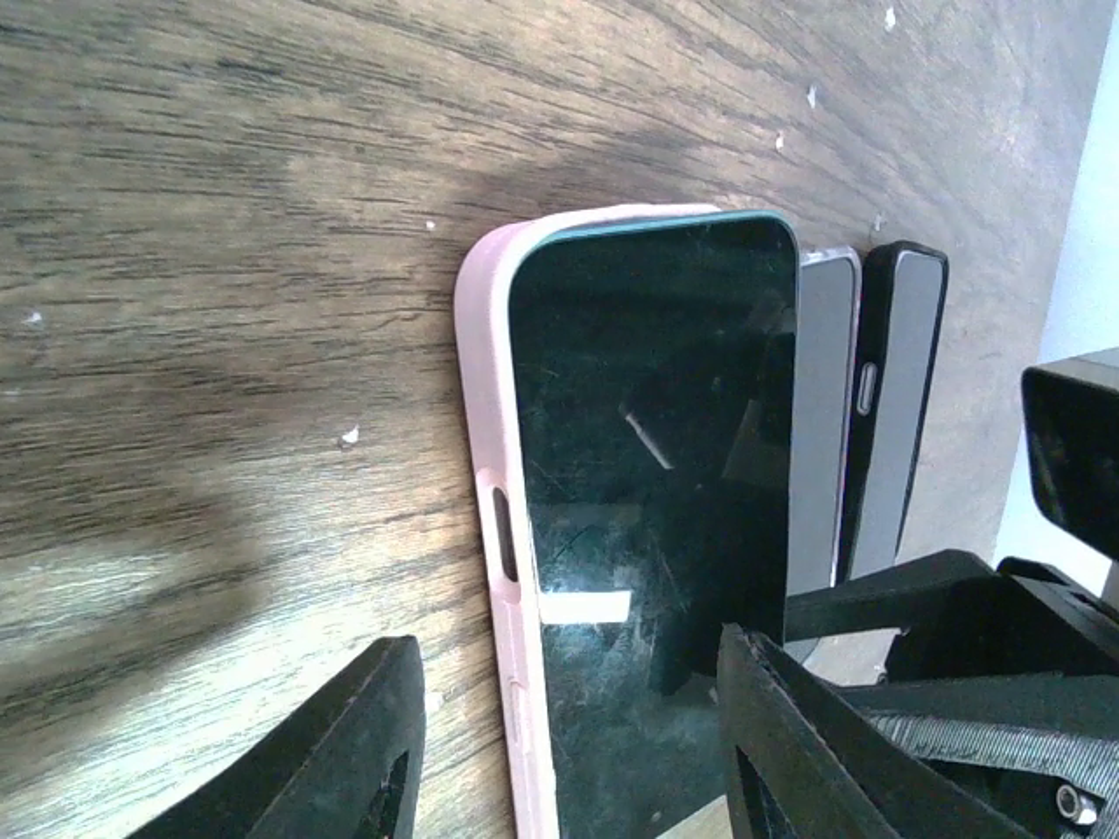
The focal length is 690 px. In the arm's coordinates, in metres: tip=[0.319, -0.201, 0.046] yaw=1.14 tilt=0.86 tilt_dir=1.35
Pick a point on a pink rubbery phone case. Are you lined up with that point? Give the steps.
Pink rubbery phone case: at (486, 271)
Where the gripper would land, going straight down: (406, 586)
Offset right in the picture: about 0.007 m
Offset up in the picture: about 0.054 m
Picture right, in the arm's axes = (cos(yaw), sin(yaw)) = (cos(1.14), sin(1.14)) = (0.418, 0.909)
Picture up, in the arm's axes = (-sin(yaw), cos(yaw)) = (-0.909, 0.418)
Move = offset right * picture right + offset up * picture up = 0.007 * (0.418, 0.909) + 0.054 * (-0.909, 0.418) = (-0.046, 0.029) m
New position = tip + move = (0.319, -0.201) + (-0.046, 0.029) = (0.273, -0.172) m
Length of the move = sqrt((-0.046)^2 + 0.029^2) = 0.054 m
Lined up (within 0.02 m)? 0.054 >= 0.02, so no
